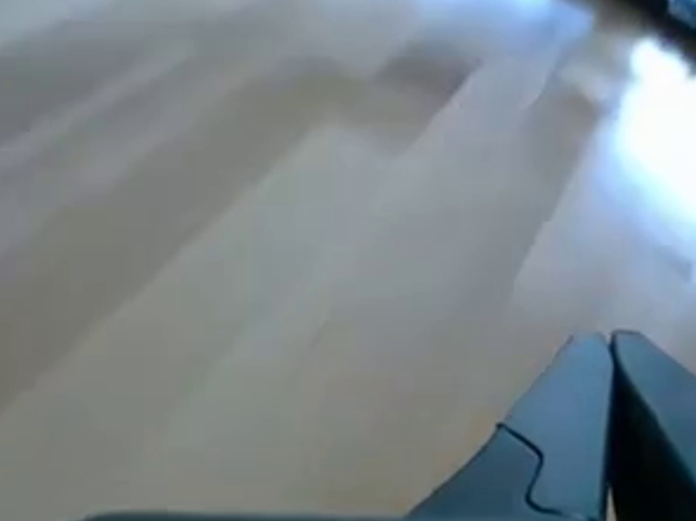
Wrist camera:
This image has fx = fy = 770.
Is pixel 409,340 more remote from the camera than pixel 293,102?
(1) No
(2) Yes
(1)
Let me check the distance from pixel 442,116 to pixel 201,208.
(1) 276 mm
(2) 178 mm
(2)
What is the depth value of pixel 624,152?
(1) 981 mm
(2) 531 mm
(2)
Identify the one closer to the camera: pixel 560,180 or pixel 201,208.
(1) pixel 560,180
(2) pixel 201,208
(2)
